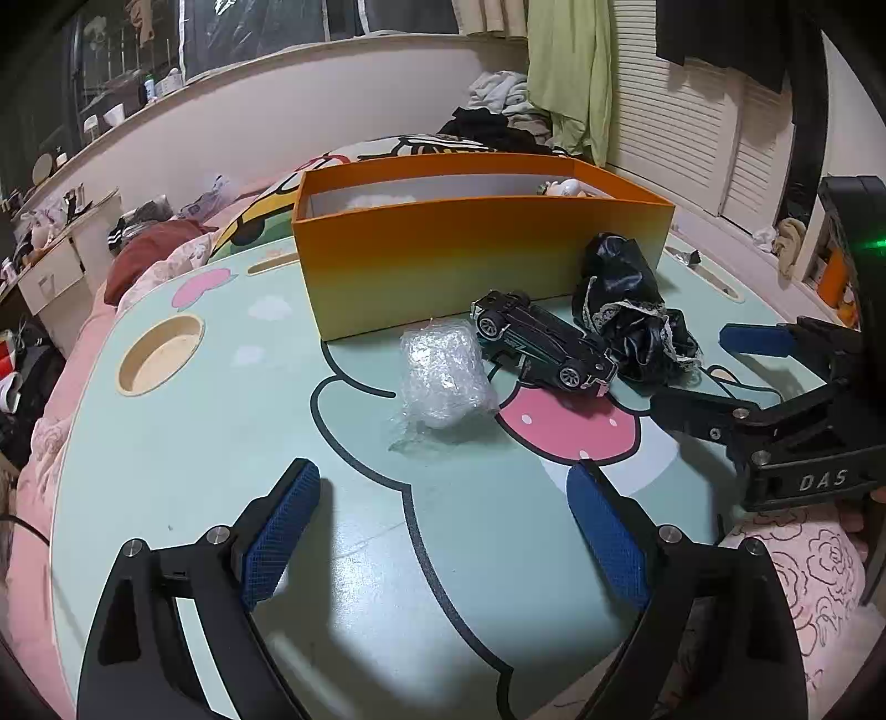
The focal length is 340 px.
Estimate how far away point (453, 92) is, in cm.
107.3
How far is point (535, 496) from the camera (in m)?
0.113
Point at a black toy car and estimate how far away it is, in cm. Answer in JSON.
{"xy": [564, 358], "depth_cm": 12.7}
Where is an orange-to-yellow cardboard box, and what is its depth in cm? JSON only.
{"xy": [469, 229], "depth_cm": 14.6}
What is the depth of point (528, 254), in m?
0.167
